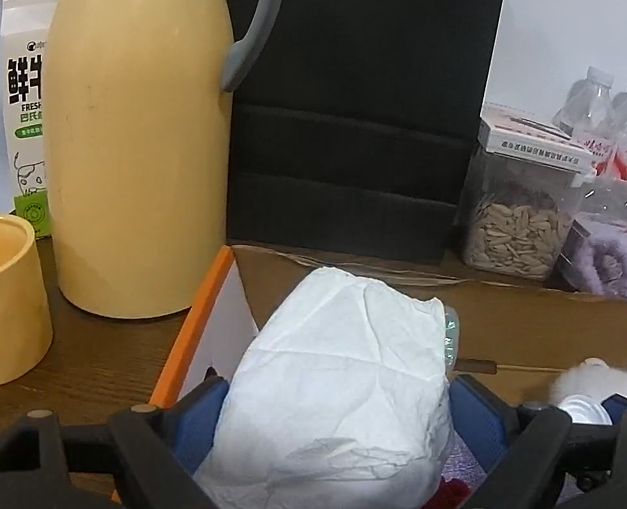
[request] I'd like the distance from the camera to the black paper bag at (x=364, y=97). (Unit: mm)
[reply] 407 mm
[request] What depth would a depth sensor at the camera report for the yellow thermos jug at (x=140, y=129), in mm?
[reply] 273 mm
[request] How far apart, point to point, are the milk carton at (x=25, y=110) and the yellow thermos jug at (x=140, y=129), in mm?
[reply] 177 mm
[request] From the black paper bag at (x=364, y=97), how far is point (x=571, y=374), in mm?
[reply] 285 mm
